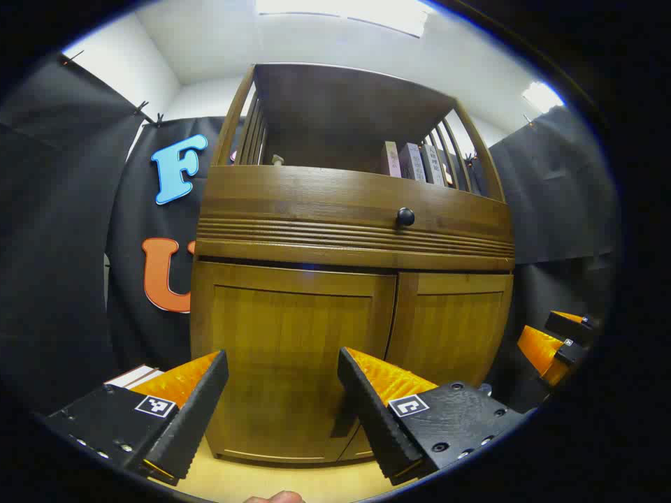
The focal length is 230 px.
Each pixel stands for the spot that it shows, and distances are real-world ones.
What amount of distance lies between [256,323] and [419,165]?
577mm

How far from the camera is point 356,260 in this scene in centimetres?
27.2

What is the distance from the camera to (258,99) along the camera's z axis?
441 mm

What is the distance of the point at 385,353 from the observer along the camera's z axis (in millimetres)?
277

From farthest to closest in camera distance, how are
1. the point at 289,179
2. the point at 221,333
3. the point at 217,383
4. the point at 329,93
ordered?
the point at 329,93 → the point at 289,179 → the point at 221,333 → the point at 217,383

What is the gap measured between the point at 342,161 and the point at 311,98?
27.5cm

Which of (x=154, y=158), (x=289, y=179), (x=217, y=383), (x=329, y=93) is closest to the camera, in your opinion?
(x=217, y=383)

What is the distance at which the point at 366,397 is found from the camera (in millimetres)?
87

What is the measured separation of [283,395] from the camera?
248 mm

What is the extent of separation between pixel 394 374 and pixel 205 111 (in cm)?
123.8

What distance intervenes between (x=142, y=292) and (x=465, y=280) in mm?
892

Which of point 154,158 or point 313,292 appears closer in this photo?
point 313,292

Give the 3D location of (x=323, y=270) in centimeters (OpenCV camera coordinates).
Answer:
(-1.4, 2.5, 26.5)

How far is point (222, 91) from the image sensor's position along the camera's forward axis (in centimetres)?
82.1

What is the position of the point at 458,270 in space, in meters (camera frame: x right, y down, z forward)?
(0.191, 0.031, 0.305)

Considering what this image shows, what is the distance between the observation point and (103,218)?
0.417m

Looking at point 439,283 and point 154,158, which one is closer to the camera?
point 439,283

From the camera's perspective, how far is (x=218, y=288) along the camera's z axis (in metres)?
0.237

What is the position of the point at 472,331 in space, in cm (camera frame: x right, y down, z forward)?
(24.1, 14.7, 30.5)

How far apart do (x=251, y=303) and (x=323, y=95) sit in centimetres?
59.7

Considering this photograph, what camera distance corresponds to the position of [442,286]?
0.975ft

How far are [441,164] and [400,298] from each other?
19.79 inches

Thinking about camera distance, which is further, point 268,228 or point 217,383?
point 268,228
